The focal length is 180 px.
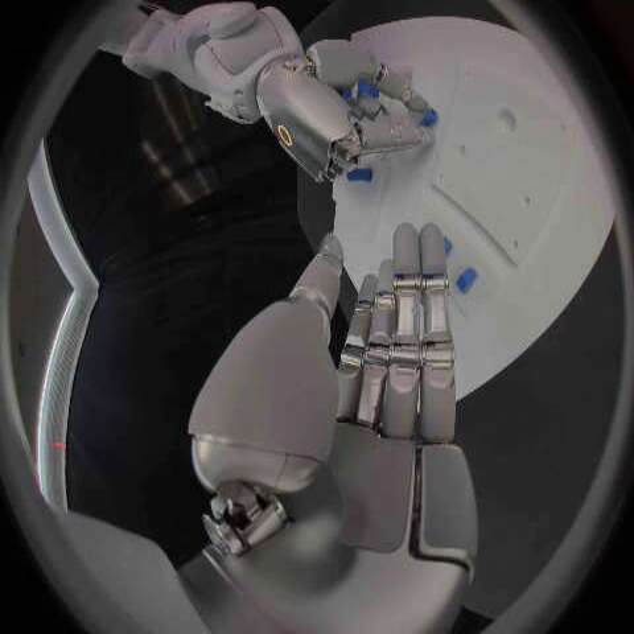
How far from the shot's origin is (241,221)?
110.7 centimetres

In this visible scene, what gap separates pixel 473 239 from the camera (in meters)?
0.122

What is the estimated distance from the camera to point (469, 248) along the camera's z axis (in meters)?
0.128

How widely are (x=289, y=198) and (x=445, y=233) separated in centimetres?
121.8

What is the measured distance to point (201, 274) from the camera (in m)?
0.887

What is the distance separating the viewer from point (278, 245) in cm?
94.9

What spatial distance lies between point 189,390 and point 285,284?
0.547 m

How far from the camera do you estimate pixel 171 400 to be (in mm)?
541

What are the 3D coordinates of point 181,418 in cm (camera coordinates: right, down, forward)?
(-51.6, 29.8, 51.9)

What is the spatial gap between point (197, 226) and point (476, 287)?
5.093ft

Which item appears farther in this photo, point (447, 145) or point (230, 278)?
point (230, 278)

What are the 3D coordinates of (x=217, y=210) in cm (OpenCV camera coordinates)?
(-73.0, -62.6, 107.7)

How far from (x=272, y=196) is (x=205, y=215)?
1.697 ft

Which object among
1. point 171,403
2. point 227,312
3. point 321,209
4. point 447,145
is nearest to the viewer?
point 447,145

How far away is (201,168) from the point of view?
2.696ft

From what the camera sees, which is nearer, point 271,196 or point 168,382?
point 168,382

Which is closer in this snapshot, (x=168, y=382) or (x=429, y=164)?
(x=429, y=164)

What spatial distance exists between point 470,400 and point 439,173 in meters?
0.198

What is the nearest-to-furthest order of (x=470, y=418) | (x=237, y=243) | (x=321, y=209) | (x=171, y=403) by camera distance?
(x=470, y=418) → (x=321, y=209) → (x=171, y=403) → (x=237, y=243)

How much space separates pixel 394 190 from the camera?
0.198 m

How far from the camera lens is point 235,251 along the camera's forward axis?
3.124 feet

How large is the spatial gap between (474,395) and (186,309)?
3.450 ft

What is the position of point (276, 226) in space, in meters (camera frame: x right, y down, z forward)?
(-0.262, -0.462, 1.040)
